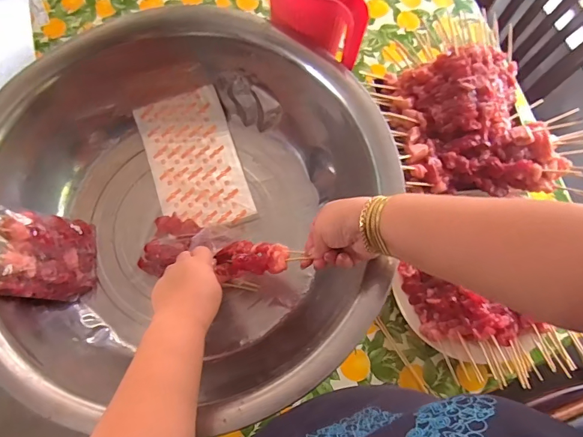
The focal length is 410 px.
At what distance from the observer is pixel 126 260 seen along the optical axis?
64.8cm

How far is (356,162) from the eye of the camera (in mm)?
611

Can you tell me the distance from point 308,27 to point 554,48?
0.798m

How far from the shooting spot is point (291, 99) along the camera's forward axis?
2.221 feet

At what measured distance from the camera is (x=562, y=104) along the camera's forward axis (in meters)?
1.119

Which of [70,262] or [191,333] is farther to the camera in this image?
[70,262]

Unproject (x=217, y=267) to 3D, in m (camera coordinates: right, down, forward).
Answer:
(-0.109, 0.072, 0.581)

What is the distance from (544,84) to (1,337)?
1315 mm

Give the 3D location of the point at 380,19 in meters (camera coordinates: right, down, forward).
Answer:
(0.174, -0.392, 0.853)

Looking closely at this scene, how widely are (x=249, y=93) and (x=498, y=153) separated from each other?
0.409m

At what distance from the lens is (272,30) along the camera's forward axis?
0.634 metres

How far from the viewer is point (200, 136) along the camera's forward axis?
725mm

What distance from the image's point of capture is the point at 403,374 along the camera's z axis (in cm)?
60.8

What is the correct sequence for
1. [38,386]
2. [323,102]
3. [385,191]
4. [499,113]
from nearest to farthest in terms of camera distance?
[38,386], [385,191], [323,102], [499,113]

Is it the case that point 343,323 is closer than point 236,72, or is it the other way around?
point 343,323

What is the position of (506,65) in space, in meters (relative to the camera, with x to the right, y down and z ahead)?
(0.349, -0.247, 0.713)

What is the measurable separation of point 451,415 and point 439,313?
383 mm

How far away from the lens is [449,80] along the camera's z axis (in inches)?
26.61

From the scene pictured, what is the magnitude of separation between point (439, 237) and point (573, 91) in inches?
37.36

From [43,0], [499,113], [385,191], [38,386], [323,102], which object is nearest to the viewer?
[38,386]

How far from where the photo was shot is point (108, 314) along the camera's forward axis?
2.020 ft

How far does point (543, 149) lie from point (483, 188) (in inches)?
3.92

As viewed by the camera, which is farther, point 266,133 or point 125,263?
point 266,133
